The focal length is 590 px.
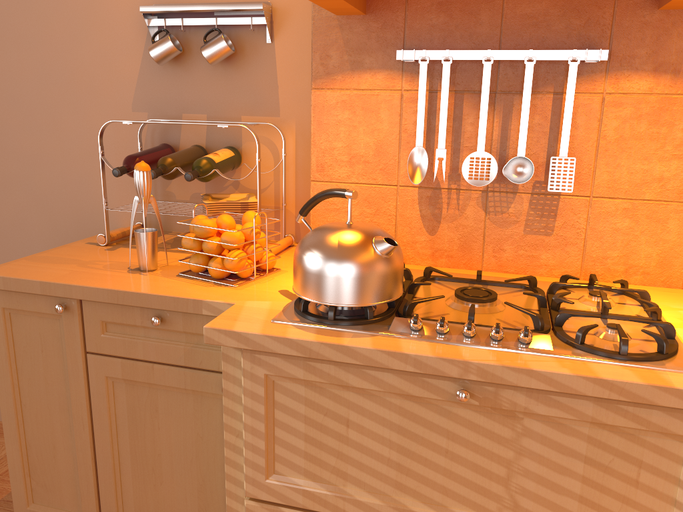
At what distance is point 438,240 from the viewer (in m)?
1.65

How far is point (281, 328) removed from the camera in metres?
1.18

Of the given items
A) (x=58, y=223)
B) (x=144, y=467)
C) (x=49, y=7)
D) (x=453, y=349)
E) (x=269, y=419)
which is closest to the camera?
(x=453, y=349)

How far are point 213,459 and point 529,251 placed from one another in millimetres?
983

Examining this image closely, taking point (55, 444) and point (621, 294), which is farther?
point (55, 444)

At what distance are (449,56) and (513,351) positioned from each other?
2.59 feet

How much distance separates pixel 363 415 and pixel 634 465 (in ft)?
1.62

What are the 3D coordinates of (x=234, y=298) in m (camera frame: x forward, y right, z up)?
(1.36, -0.25, -0.10)

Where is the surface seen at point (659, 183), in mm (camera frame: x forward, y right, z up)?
(1465, 789, 179)

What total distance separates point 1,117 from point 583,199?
6.45 feet

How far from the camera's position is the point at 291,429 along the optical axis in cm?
122

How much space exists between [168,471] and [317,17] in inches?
49.7

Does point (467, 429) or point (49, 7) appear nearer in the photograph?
point (467, 429)

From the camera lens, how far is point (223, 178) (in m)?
1.94

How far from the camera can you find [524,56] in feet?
4.74

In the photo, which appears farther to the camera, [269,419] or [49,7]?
[49,7]

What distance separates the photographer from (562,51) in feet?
4.66

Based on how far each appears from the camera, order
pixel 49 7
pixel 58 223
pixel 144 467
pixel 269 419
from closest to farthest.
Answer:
pixel 269 419 → pixel 144 467 → pixel 49 7 → pixel 58 223

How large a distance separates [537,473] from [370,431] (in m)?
0.32

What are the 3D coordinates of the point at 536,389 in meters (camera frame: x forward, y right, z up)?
(1.03, 0.34, -0.23)

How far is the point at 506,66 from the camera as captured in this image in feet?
4.91

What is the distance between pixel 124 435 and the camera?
1.54 m

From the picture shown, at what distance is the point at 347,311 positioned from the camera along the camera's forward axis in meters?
1.25
